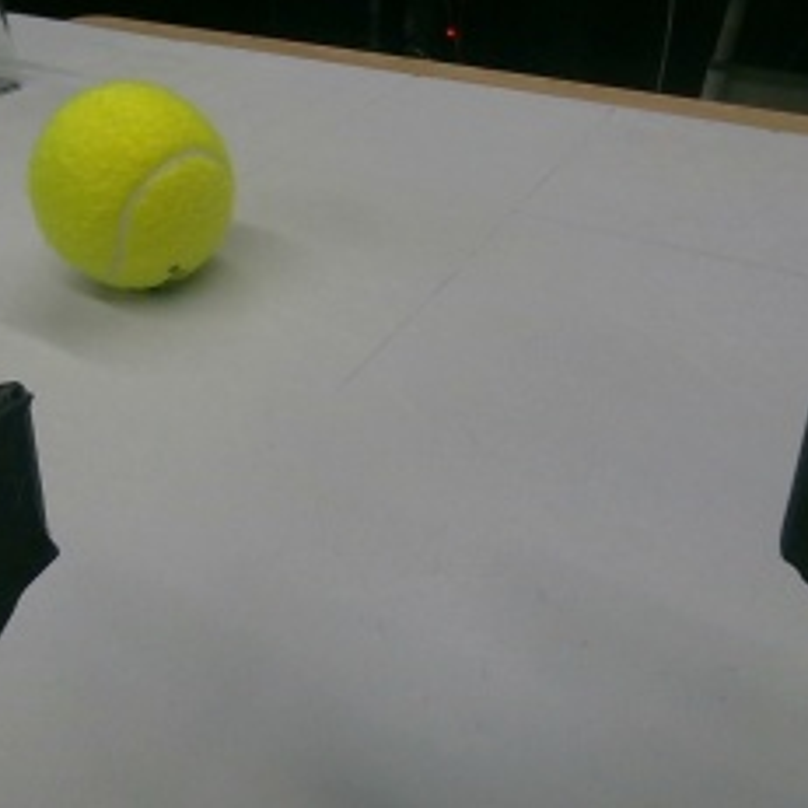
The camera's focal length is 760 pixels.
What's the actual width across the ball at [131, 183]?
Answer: 6.2 cm
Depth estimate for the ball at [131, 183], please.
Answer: 22.5 cm
